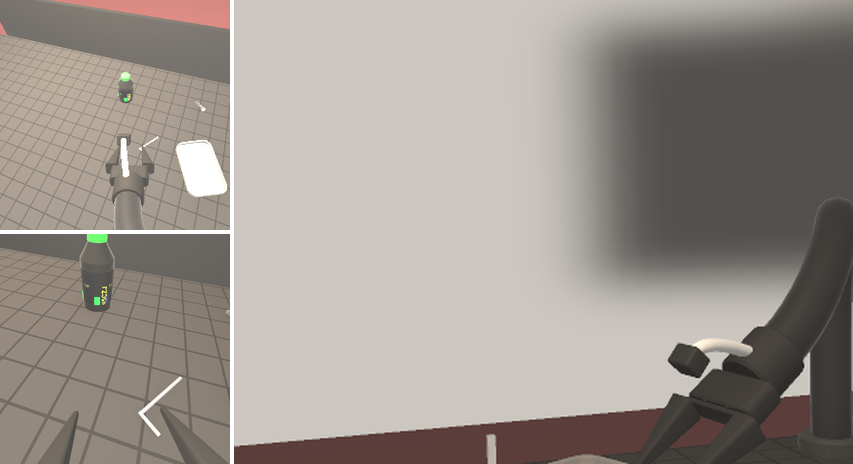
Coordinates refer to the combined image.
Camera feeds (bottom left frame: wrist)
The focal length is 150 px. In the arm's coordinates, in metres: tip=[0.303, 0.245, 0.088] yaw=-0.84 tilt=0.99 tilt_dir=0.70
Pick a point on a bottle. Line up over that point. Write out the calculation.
Bottle: pixel (97, 273)
Going straight down, the gripper lands at: (114, 427)
Error right in the picture: about -0.019 m
Error up in the picture: about 0.201 m
Picture right, in the arm's axes = (cos(yaw), sin(yaw)) = (cos(-0.84), sin(-0.84)) = (0.667, -0.745)
Picture up, in the arm's axes = (-sin(yaw), cos(yaw)) = (0.745, 0.667)
Move = error right * picture right + error up * picture up = -0.019 * (0.667, -0.745) + 0.201 * (0.745, 0.667) = (0.137, 0.148) m
Goal = tip + move = (0.303, 0.245) + (0.137, 0.148) = (0.440, 0.393) m
Distance to move = sqrt(0.137^2 + 0.148^2) = 0.202 m
Lined up before moving (within 0.02 m)? 0.202 >= 0.02, so no
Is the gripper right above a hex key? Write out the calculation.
Hex key: pixel (154, 402)
Going straight down, the gripper lands at: (114, 427)
Error right in the picture: about 0.048 m
Error up in the picture: about 0.024 m
Picture right, in the arm's axes = (cos(yaw), sin(yaw)) = (cos(-0.84), sin(-0.84)) = (0.667, -0.745)
Picture up, in the arm's axes = (-sin(yaw), cos(yaw)) = (0.745, 0.667)
Move = error right * picture right + error up * picture up = 0.048 * (0.667, -0.745) + 0.024 * (0.745, 0.667) = (0.050, -0.020) m
Goal = tip + move = (0.303, 0.245) + (0.050, -0.020) = (0.353, 0.225) m
Distance to move = sqrt(0.050^2 + (-0.020)^2) = 0.054 m
Lined up (within 0.02 m)? 0.054 >= 0.02, so no
